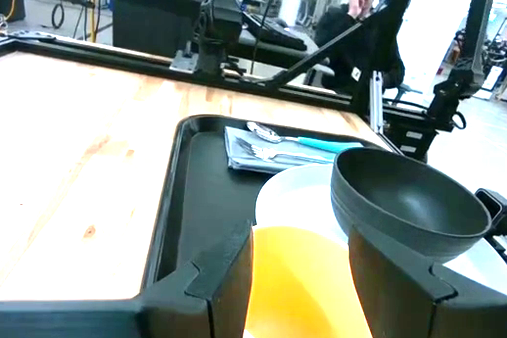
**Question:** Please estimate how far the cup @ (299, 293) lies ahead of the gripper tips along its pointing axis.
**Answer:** Around 82mm

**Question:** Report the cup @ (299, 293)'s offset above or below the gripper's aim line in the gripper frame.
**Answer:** 93mm down

